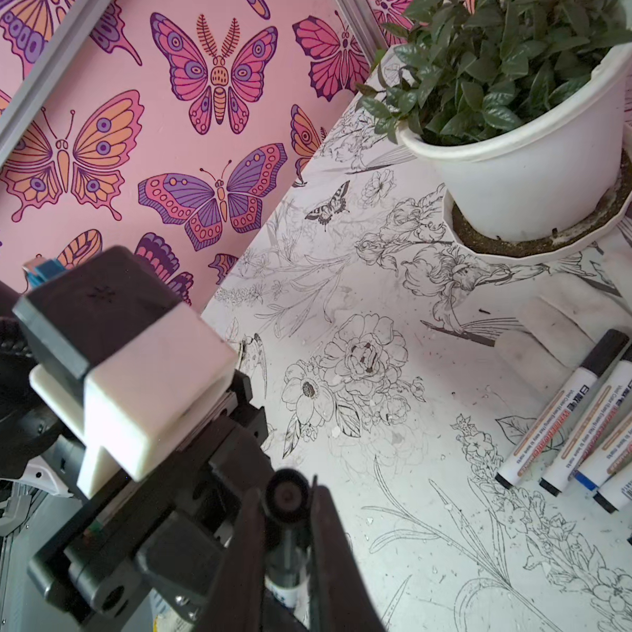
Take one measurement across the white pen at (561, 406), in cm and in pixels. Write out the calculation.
True size ≈ 13.7 cm
Edge pixels: (501, 484), (620, 332)
Apparent size = √((620 - 501)² + (484 - 332)²) = 193 px
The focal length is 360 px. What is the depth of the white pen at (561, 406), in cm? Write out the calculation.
Depth = focal length · true size / apparent size = 360 · 13.7 / 193 = 25.6 cm
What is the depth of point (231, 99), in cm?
63.8
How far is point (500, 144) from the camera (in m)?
0.246
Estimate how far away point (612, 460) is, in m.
0.235
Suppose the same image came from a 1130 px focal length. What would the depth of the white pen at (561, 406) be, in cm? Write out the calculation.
Depth = focal length · true size / apparent size = 1130 · 13.7 / 193 = 80.2 cm
